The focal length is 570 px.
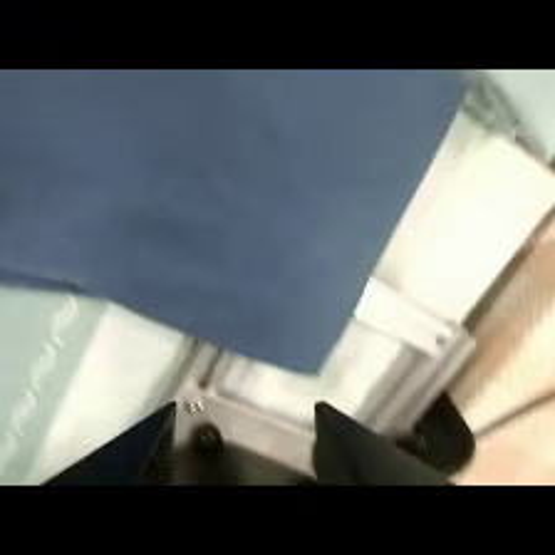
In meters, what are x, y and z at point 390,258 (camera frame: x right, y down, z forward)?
(0.100, -0.033, 0.379)

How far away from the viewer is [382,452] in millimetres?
150

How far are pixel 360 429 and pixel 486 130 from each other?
0.854ft

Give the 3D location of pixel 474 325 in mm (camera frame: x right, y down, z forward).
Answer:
(173, 13, 420)

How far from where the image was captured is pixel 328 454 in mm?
177

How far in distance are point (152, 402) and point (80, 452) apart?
0.07 metres

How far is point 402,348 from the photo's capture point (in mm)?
416

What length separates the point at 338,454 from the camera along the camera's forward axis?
6.54 inches

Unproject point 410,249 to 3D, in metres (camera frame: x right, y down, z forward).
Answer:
(0.112, -0.040, 0.378)

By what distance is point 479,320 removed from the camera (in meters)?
0.42

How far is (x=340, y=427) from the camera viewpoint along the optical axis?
169 millimetres

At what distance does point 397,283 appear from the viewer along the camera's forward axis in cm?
38.9

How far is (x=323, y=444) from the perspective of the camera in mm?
182

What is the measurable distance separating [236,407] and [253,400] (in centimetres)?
1.4

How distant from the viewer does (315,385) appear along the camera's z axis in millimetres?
419

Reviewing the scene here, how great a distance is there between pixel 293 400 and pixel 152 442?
10.75 inches

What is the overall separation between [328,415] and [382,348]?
0.800 ft
